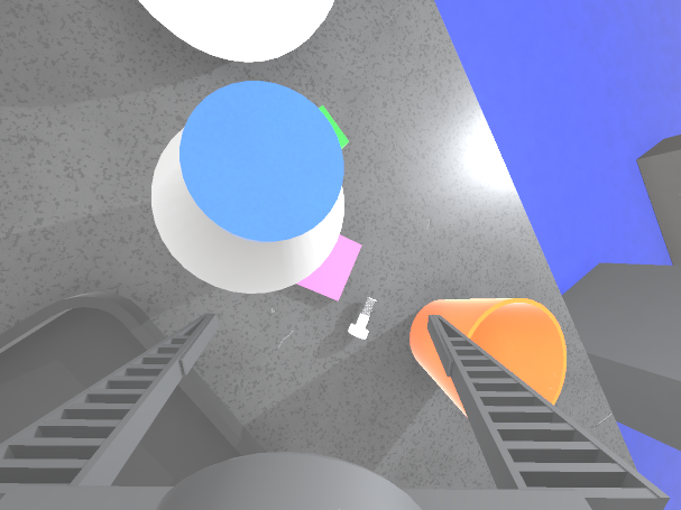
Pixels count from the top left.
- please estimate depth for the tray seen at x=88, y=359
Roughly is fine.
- 193 millimeters from the camera.
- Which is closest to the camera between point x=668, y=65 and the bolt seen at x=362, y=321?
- The bolt seen at x=362, y=321, I think.
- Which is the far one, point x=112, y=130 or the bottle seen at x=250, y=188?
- Probably point x=112, y=130.
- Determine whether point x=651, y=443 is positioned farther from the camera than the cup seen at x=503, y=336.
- Yes
